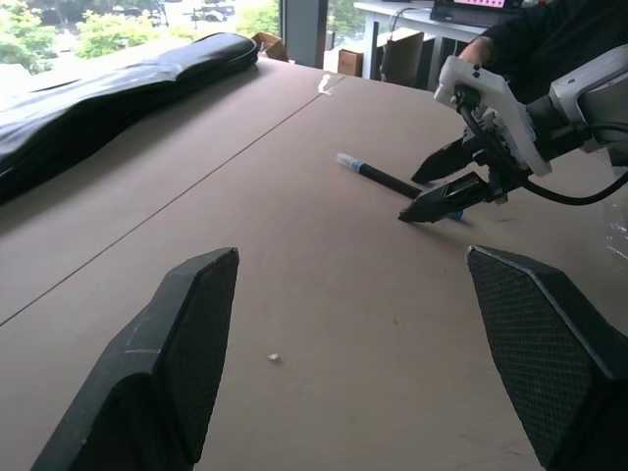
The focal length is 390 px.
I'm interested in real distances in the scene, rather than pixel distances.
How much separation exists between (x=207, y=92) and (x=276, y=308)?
1.443 feet

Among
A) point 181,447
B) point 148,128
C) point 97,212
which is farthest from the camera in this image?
point 148,128

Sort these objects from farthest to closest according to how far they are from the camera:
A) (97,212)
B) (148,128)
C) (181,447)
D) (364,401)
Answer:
(148,128)
(97,212)
(364,401)
(181,447)

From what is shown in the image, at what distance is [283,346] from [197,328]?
0.599ft

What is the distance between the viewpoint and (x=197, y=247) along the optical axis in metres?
0.32

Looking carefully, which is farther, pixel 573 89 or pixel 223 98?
pixel 223 98

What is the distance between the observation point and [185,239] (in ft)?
1.07

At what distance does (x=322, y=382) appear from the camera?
22.8cm

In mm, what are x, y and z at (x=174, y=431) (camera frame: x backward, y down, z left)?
(-64, 33, 23)

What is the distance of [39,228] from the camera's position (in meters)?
0.33

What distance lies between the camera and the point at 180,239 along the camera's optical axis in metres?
0.33

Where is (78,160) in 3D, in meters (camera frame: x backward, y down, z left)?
(-0.417, -0.081, 0.255)

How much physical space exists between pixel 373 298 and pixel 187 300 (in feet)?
0.74

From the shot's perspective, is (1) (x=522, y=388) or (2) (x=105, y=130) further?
(2) (x=105, y=130)

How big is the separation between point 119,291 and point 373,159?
298 mm

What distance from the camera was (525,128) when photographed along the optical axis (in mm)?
282

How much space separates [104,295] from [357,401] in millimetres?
191

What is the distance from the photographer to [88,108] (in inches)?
16.55

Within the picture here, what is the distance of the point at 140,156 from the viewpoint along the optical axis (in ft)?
1.40

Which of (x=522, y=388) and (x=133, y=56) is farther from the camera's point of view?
(x=133, y=56)

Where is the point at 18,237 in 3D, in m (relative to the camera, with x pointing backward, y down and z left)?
(-0.317, 0.002, 0.245)

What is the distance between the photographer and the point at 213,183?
394 millimetres
